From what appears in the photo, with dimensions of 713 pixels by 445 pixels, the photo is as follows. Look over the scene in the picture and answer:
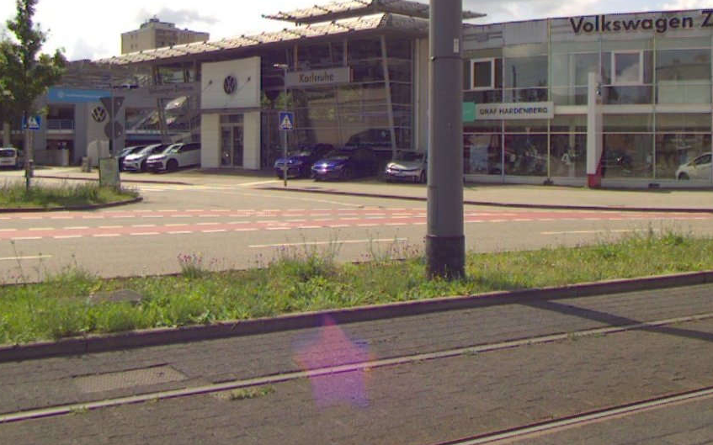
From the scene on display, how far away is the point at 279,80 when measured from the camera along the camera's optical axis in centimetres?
4663

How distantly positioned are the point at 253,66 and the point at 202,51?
6.96 meters

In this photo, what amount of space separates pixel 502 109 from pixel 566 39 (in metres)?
4.26

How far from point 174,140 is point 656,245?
138ft

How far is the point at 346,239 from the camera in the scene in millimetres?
13066

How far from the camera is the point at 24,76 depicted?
77.8ft

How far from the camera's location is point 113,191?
24.2 m

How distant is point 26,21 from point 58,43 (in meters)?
1.29

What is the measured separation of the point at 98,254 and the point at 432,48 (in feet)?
16.7

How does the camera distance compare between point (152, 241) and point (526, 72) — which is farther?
point (526, 72)

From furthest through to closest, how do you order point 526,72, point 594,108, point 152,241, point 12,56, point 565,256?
point 526,72, point 594,108, point 12,56, point 152,241, point 565,256

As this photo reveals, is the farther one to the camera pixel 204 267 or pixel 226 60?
pixel 226 60

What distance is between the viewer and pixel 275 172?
4100 centimetres

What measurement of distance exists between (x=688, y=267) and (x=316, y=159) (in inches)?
1172

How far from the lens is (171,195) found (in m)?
25.3

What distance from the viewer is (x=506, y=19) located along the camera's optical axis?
3892 cm

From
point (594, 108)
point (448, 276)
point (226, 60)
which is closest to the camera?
point (448, 276)

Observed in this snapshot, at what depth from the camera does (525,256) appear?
33.5ft

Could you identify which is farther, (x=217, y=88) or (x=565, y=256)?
(x=217, y=88)

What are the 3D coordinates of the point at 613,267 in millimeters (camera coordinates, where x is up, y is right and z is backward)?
(-442, 2736, -9341)

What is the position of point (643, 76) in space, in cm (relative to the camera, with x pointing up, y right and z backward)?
(611, 1224, -3651)

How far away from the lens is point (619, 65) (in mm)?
41246

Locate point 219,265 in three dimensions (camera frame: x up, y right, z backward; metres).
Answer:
(-0.45, -1.50, -9.02)
